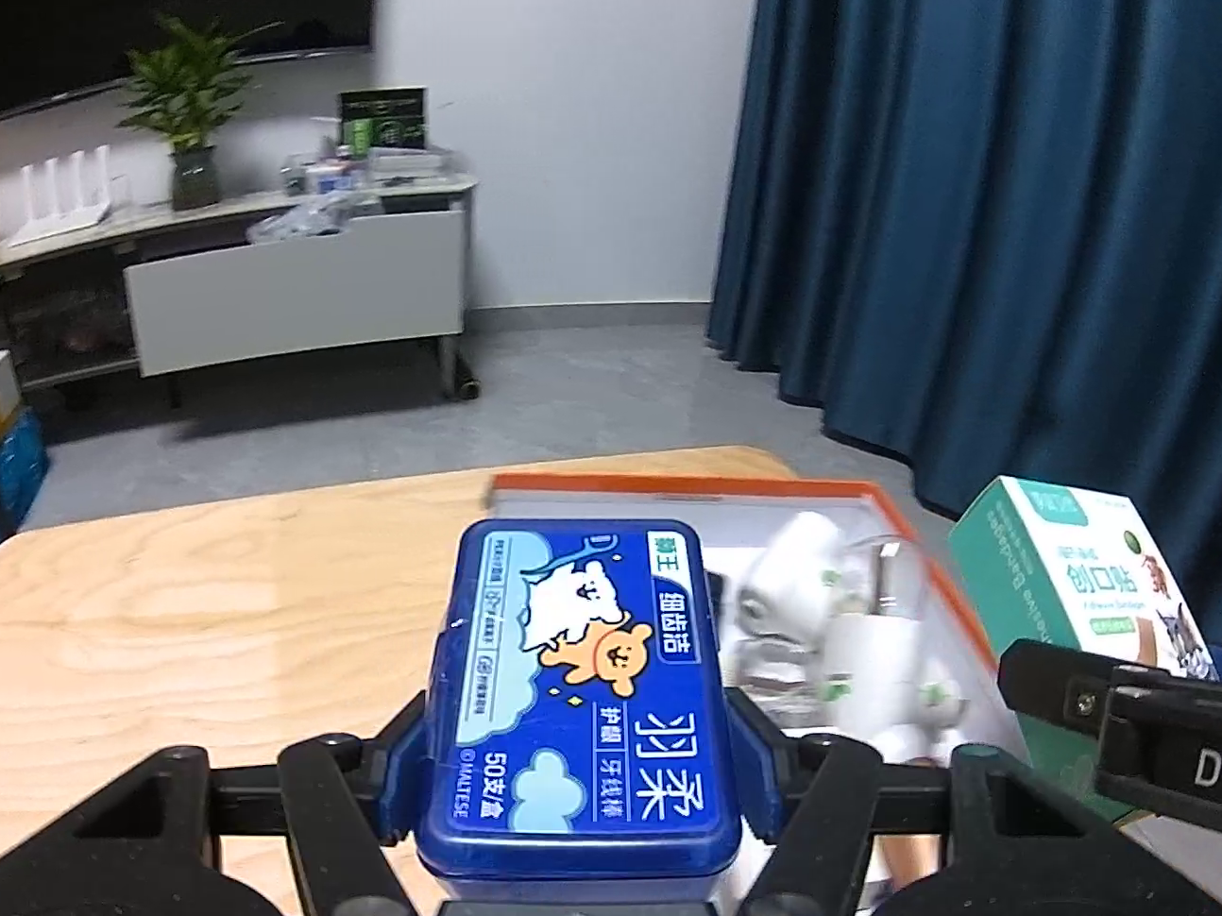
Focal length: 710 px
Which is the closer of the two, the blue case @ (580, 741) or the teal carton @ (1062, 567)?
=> The blue case
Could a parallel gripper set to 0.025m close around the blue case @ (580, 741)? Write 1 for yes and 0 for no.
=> 0
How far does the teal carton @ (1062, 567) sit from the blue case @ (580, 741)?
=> 0.140m
